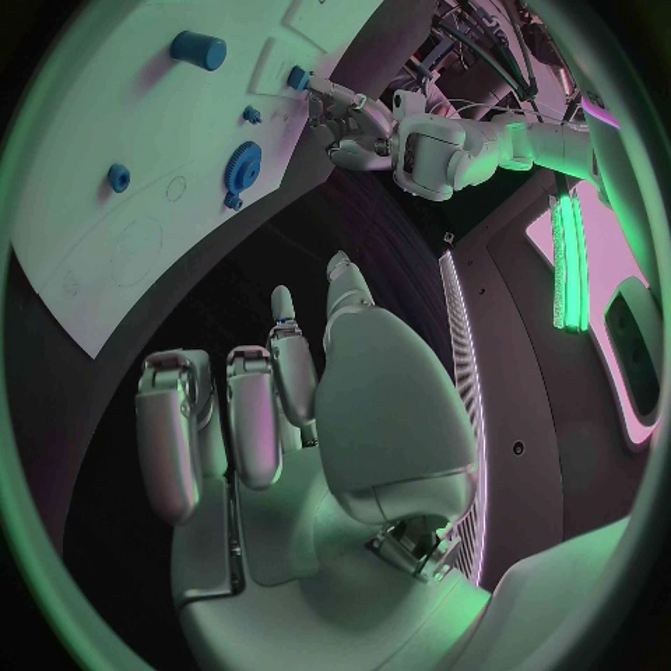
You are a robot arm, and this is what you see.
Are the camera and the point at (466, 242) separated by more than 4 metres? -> Nope.
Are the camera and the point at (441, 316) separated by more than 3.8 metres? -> Nope.
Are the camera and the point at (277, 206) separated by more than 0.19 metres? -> Yep.
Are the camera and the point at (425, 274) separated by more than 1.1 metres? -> Yep.
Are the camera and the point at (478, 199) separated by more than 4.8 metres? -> Nope.
